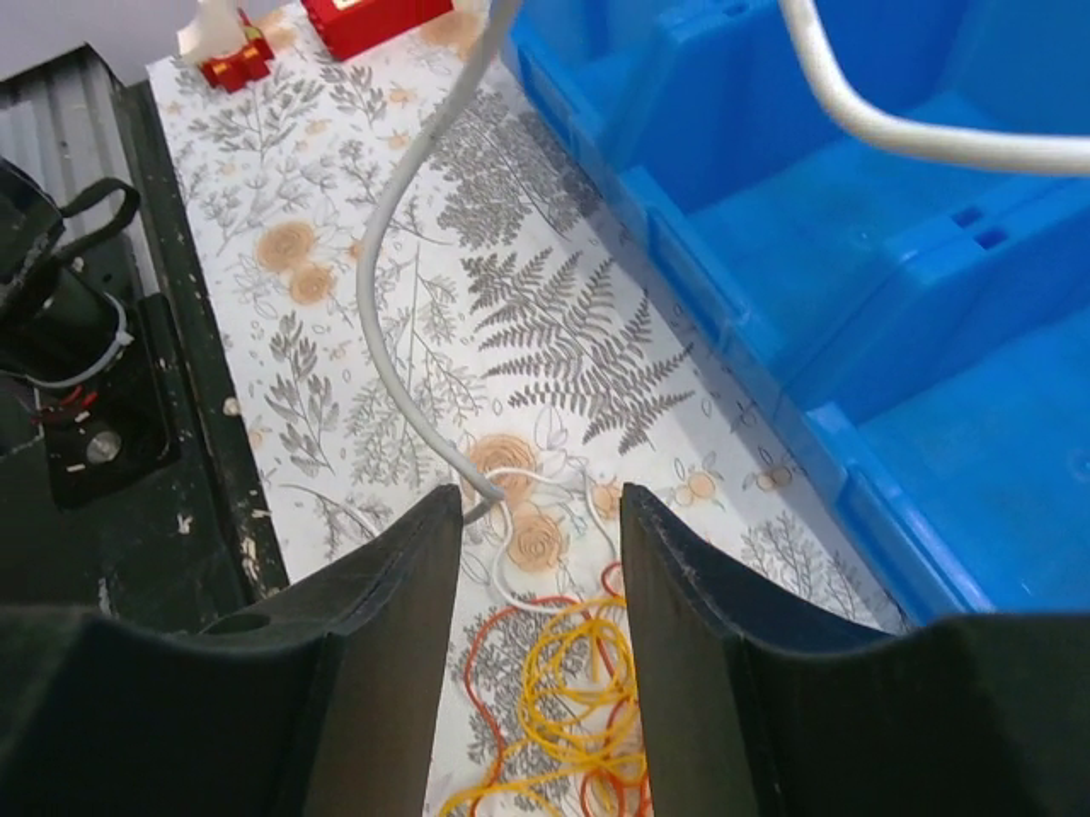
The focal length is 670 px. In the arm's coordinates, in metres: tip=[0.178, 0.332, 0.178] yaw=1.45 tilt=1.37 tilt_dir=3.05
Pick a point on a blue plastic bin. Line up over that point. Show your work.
Blue plastic bin: at (894, 302)
Going straight down, the gripper lands at: (597, 637)
Gap right in the image ≈ 0.111 m
Gap up in the image ≈ 0.086 m
Image right, in the arm's axes = (cos(yaw), sin(yaw)) = (cos(1.45), sin(1.45)) = (0.121, 0.993)
Image up, in the arm's axes = (-sin(yaw), cos(yaw)) = (-0.993, 0.121)
Move = gap right * image right + gap up * image up = 0.111 * (0.121, 0.993) + 0.086 * (-0.993, 0.121) = (-0.072, 0.121) m
Target = tip + move = (0.178, 0.332) + (-0.072, 0.121) = (0.106, 0.453) m
Length of the move = sqrt((-0.072)^2 + 0.121^2) = 0.141 m
Already lined up (within 0.02 m)? 0.141 >= 0.02, so no
